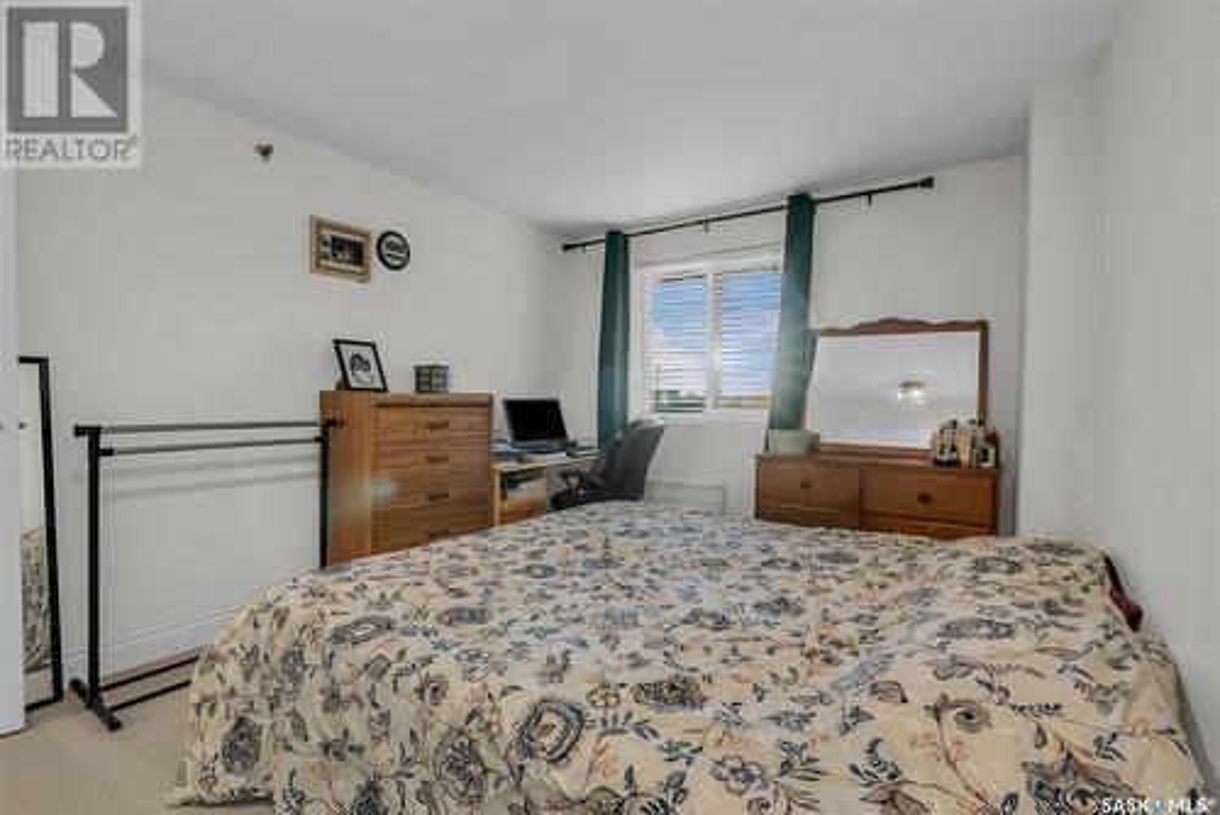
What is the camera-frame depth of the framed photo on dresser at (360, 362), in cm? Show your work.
Edge pixels: (334, 339), (388, 389)
Physical size parallel to the image plane ≈ 40.0 cm
Size in the image = sqrt((388 - 334)^2 + (389 - 339)^2) = 74 px
Focal length ≈ 590 px
Distance from the camera = focal length * physical size / size in the image = 590 * 40.0 / 74 = 318.9 cm
